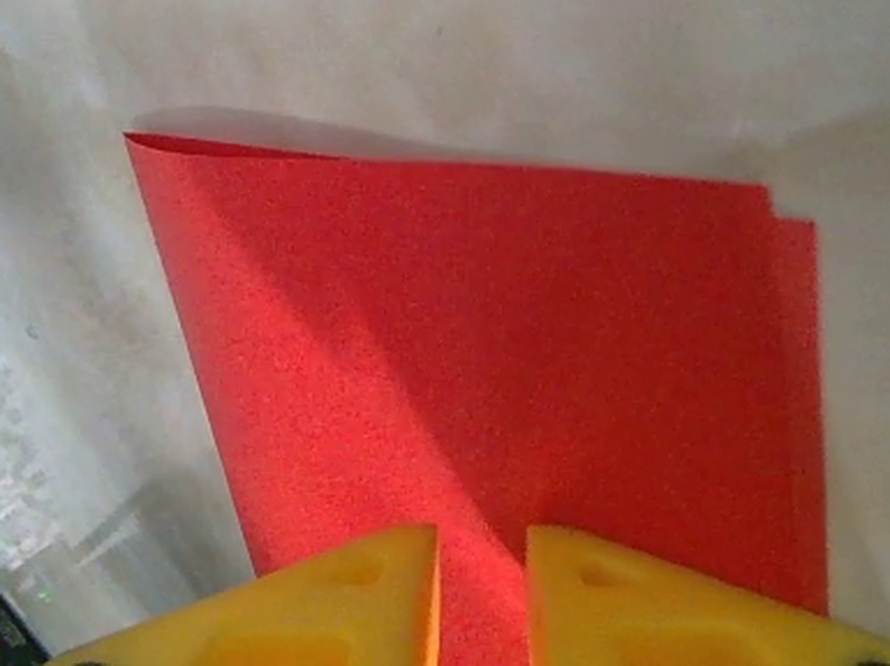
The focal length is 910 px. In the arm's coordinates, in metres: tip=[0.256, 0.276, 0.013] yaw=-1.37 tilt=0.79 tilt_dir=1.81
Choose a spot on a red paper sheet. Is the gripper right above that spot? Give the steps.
Red paper sheet: pixel (479, 350)
Where the gripper would land: (505, 558)
Gap right in the image ~ -0.004 m
Gap up in the image ~ 0.025 m
Image right, in the arm's axes = (cos(yaw), sin(yaw)) = (cos(-1.37), sin(-1.37)) = (0.199, -0.980)
Image up, in the arm's axes = (-sin(yaw), cos(yaw)) = (0.980, 0.199)
Move = gap right * image right + gap up * image up = -0.004 * (0.199, -0.980) + 0.025 * (0.980, 0.199) = (0.024, 0.009) m
New position = tip + move = (0.256, 0.276) + (0.024, 0.009) = (0.280, 0.285) m
Distance to move = sqrt(0.024**2 + 0.009**2) = 0.026 m
Lined up (within 0.02 m)? 0.026 >= 0.02, so no
